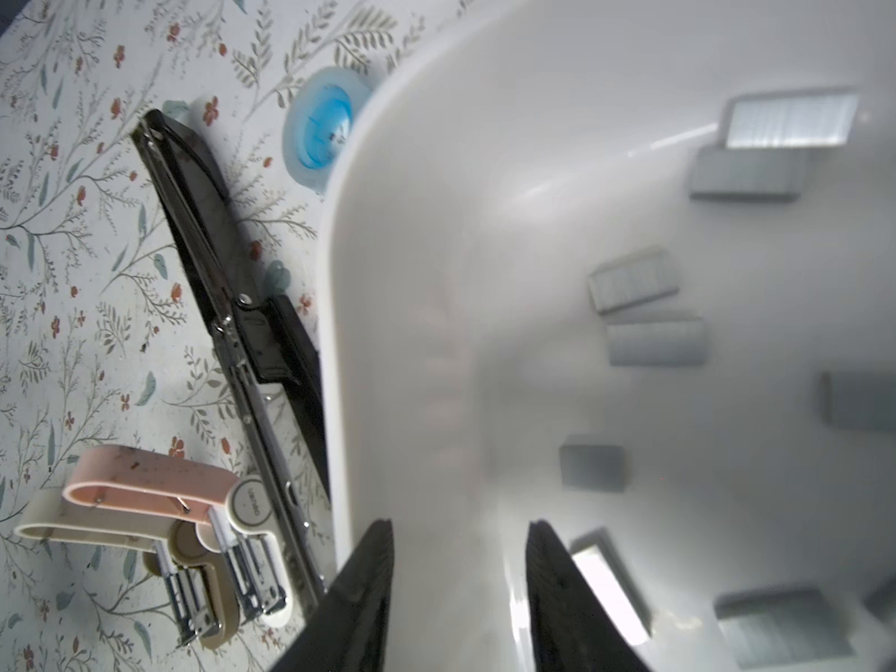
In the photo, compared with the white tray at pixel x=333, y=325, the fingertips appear lower.
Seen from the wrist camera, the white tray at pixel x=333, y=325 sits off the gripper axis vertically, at 0.042 meters up.
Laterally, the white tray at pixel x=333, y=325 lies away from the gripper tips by 0.033 meters left.
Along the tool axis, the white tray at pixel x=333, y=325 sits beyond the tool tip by 0.029 meters.
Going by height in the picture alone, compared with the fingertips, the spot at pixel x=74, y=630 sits lower.
